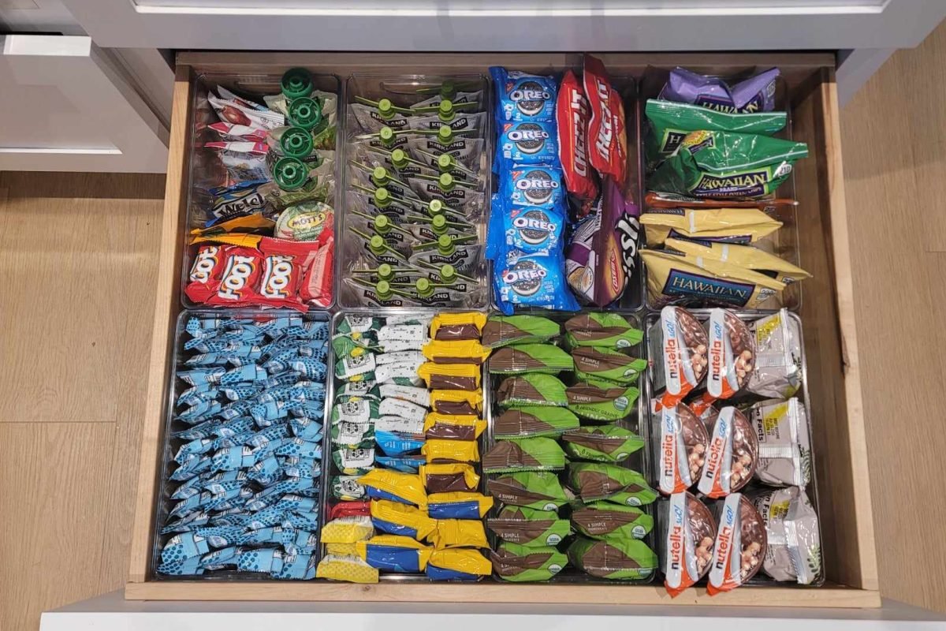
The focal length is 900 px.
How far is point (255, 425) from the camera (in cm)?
98.2
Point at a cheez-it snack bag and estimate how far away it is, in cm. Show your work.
Location: (605, 123)
Opposite edges: (594, 57), (619, 185)
Size in the image = √((619 - 594)² + (185 - 57)²) = 130 px
Physical size ≈ 14.5 cm
Depth = focal length · physical size / size in the image = 900 · 14.5 / 130 = 100.4 cm
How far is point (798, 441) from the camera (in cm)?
94.2
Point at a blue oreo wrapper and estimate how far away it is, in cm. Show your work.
Location: (531, 282)
Opposite edges: (493, 274), (571, 290)
Size in the image = √((571 - 493)² + (290 - 274)²) = 80 px
Physical size ≈ 8.7 cm
Depth = focal length · physical size / size in the image = 900 · 8.7 / 80 = 97.9 cm
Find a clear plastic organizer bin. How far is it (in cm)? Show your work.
Location: (739, 404)
Opposite edges: (658, 313), (819, 586)
Size in the image = √((819 - 658)² + (586 - 313)²) = 317 px
Physical size ≈ 34.6 cm
Depth = focal length · physical size / size in the image = 900 · 34.6 / 317 = 98.2 cm
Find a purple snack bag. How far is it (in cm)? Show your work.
Location: (604, 248)
Opposite edges: (590, 303), (619, 186)
Size in the image = √((619 - 590)² + (303 - 186)²) = 121 px
Physical size ≈ 13.2 cm
Depth = focal length · physical size / size in the image = 900 · 13.2 / 121 = 98.2 cm
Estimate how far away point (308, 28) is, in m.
0.889
